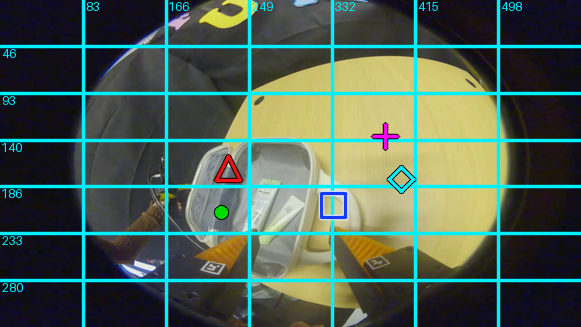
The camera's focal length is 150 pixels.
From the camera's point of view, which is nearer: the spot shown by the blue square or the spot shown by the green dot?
spot shown by the blue square

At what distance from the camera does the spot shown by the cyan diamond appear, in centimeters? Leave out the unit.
18.0

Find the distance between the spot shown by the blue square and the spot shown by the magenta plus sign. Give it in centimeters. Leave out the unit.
17.0

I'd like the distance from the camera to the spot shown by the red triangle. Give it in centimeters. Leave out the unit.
32.3

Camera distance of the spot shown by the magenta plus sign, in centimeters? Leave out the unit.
21.7

